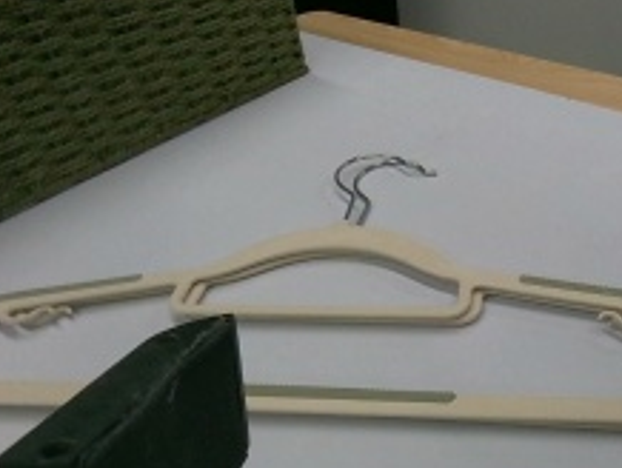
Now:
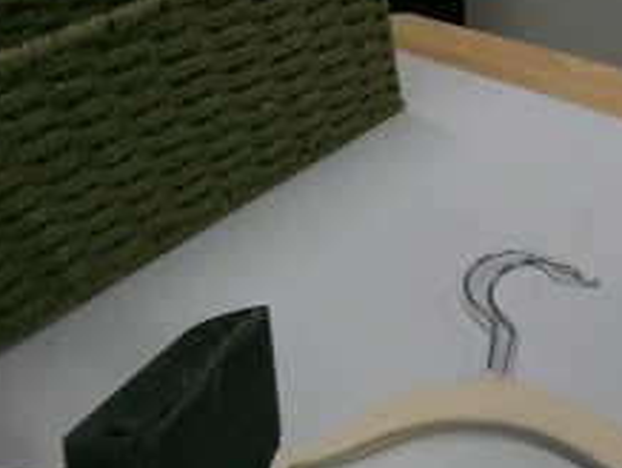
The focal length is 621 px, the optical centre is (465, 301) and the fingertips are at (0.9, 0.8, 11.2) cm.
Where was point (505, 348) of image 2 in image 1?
[361, 211]
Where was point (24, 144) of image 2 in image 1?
out of view
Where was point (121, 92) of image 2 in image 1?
[73, 34]
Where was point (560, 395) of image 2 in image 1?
[393, 233]
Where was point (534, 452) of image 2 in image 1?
[372, 268]
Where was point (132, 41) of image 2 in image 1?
out of view
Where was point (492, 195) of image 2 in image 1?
[367, 125]
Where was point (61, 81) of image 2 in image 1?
[25, 21]
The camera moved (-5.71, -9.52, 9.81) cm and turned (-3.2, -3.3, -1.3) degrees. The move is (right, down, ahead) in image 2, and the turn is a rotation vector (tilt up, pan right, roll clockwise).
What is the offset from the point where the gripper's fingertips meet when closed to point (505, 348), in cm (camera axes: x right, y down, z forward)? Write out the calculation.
Same point in image 1: (361, 211)
Lens distortion: small
Corrected for the turn = (361, 211) rotated by (3.2, 3.3, 1.3) degrees = (399, 174)
Parallax in y = 174 - 348 = -174 px
Pixels from centre = 174 - 301 = -127 px
Depth = (focal length · move down - pixels from centre · move ahead) / parallax = (621 · (-9.52) - (-127) · 9.81) / (-174) = (-5911.92 - (-1245.87)) / (-174) = -4666.05 / (-174) = 26.8 cm
Right of the camera = (x - centre x) · depth / focal length = (505 - 465) · 26.8 / 621 = 1.7 cm
Down from the camera = (y - centre y) · depth / focal length = (348 - 301) · 26.8 / 621 = 2.0 cm
Offset = (right, down, depth) - fingertips = (1.7, 2.0, 26.8) - (0.9, 0.8, 11.2) = (0.8, 1.2, 15.6) cm
Between the fingers? no
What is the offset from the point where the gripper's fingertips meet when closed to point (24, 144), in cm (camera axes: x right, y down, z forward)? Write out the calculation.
Same point in image 1: out of view, so can't triangulate
Depth by eye ≈ 27.1 cm
Right of the camera ≈ -19.5 cm
Down from the camera ≈ -6.9 cm
Offset = (right, down, depth) - fingertips = (-19.5, -6.9, 27.1) - (0.9, 0.8, 11.2) = (-20.4, -7.7, 15.9) cm
Between the fingers? no
